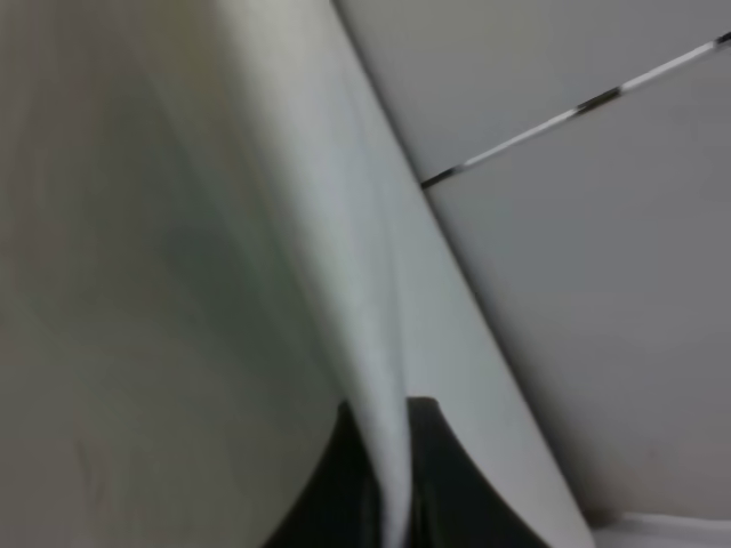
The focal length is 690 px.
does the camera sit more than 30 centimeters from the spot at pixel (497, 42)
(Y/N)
Y

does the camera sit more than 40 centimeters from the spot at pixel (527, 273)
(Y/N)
Y

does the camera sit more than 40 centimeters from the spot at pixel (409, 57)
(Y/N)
Y

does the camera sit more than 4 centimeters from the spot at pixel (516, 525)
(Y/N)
Y

